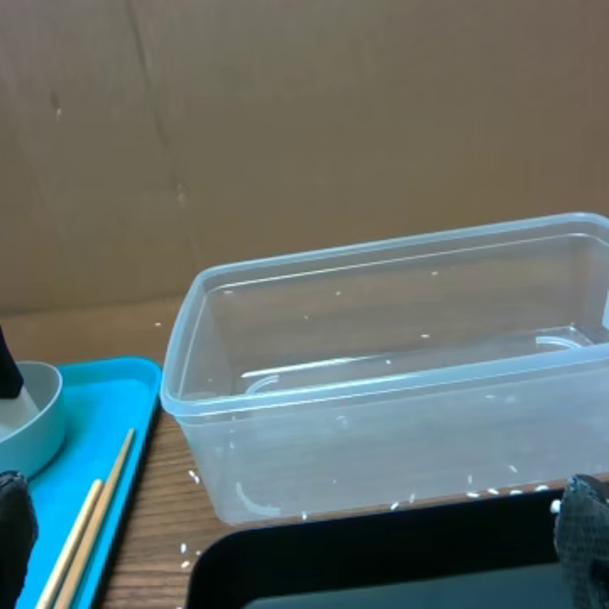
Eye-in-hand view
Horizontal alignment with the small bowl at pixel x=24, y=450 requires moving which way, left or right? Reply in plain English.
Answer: To center on the small bowl at pixel x=24, y=450, the arm must translate left.
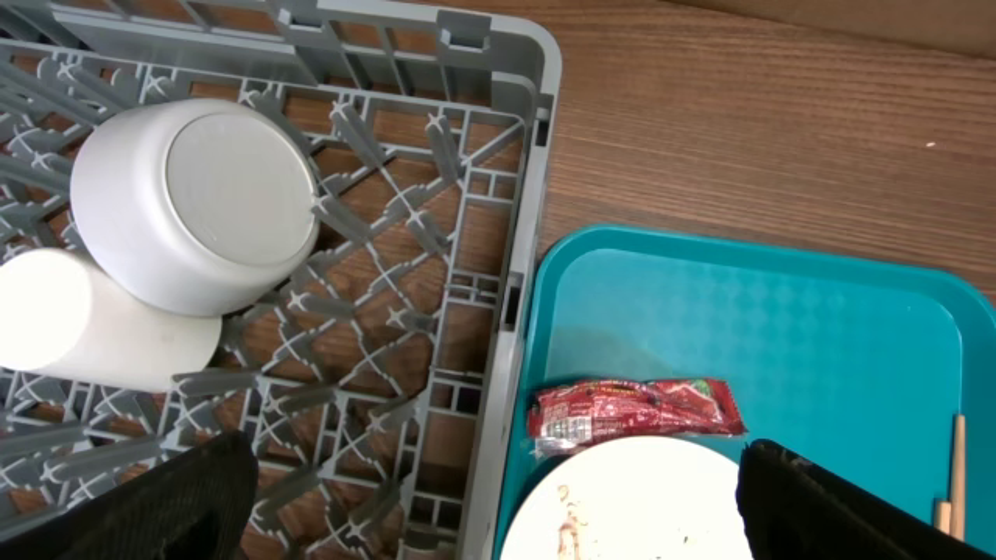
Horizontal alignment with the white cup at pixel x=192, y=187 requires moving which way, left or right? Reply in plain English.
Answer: To center on the white cup at pixel x=192, y=187, the arm must translate left.
